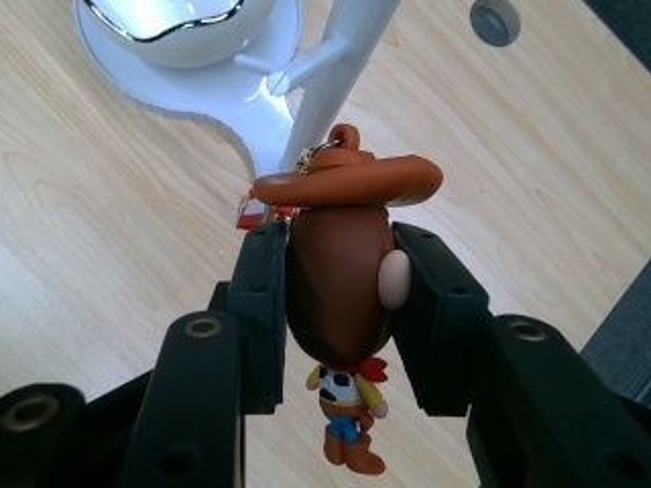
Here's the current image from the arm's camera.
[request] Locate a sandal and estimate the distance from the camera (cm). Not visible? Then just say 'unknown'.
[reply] unknown
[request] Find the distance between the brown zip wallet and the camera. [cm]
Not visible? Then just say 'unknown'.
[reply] unknown
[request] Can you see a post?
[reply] Yes.
